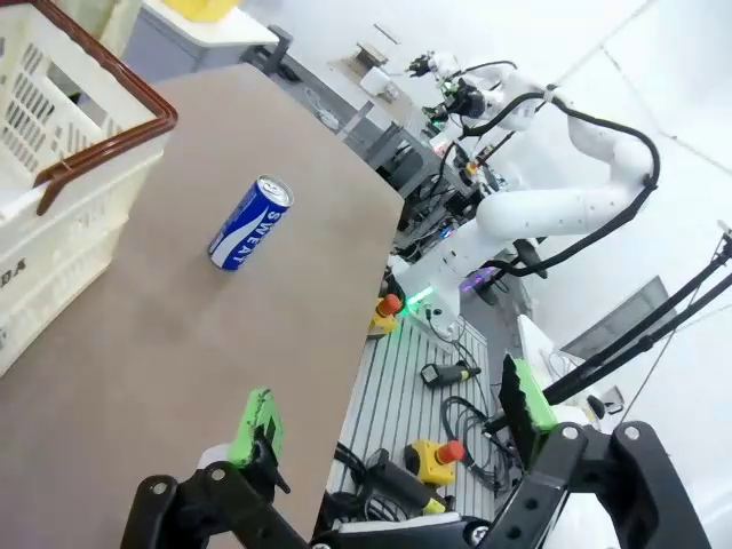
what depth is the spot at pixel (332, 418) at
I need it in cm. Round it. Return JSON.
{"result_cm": 51}

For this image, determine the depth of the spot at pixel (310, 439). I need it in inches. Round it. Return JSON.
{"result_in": 18}

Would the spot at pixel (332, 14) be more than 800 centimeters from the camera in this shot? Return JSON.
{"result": false}

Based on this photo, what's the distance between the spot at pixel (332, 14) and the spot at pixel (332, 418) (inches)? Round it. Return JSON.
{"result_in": 172}

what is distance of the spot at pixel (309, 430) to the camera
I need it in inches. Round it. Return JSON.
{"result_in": 18}

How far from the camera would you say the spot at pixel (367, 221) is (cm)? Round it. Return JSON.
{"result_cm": 91}

